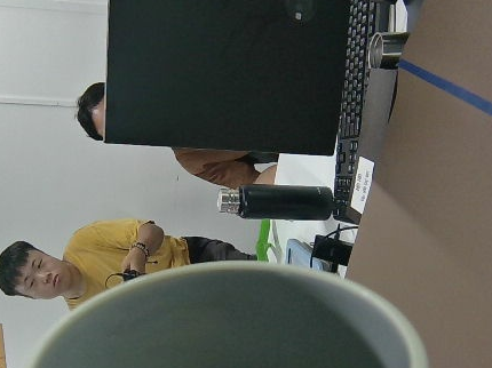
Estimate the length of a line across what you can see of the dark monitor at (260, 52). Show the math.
Real size ≈ 31.3 cm
Edge pixels: (107, 47), (344, 55)
Size in pixels = √((344 - 107)² + (55 - 47)²) = 237 px
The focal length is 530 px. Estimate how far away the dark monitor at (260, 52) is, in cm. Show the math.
Depth = focal length · real size / size in pixels = 530 · 31.3 / 237 = 70.0 cm
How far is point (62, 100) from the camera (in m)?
2.494
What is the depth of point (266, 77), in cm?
69.1
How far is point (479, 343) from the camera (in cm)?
47.8
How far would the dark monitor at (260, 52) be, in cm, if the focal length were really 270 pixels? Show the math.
Depth = focal length · real size / size in pixels = 270 · 31.3 / 237 = 35.7 cm
